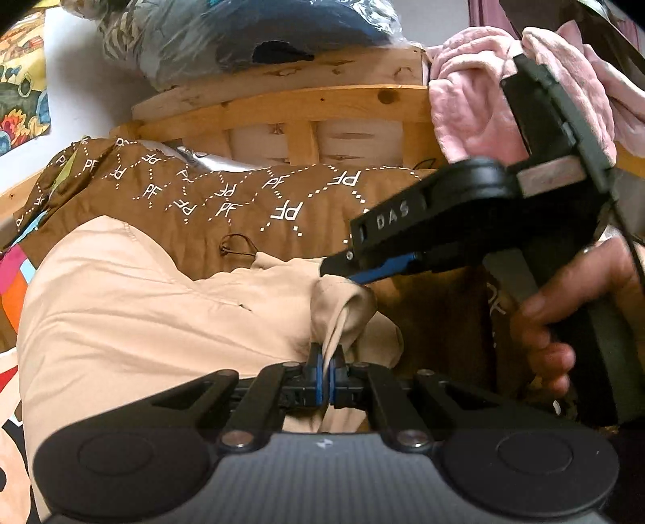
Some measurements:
Given point (388, 250) and point (260, 92), the farther one from the lens is point (260, 92).
Given point (535, 173) and point (200, 123), the farther one from the lens is point (200, 123).
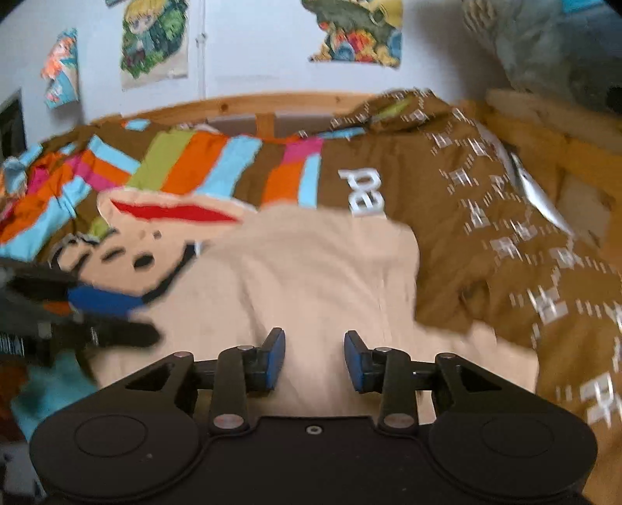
Given point (133, 248) and point (261, 75), the farther one from the lens is point (261, 75).
Given point (444, 276) and point (540, 178), the farther one from the lens is point (540, 178).
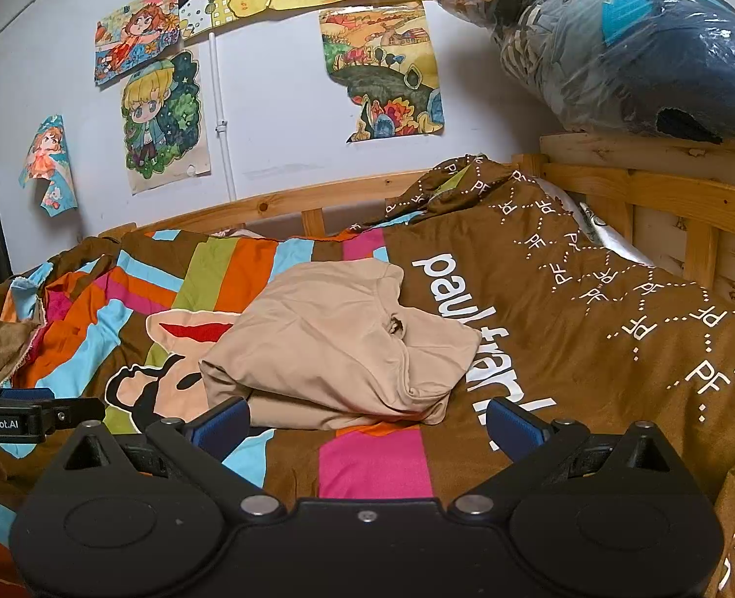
Given point (73, 363) and point (337, 57), the farther one from the lens is point (337, 57).
Given point (536, 359) and point (241, 9), the farther one from the lens is point (241, 9).
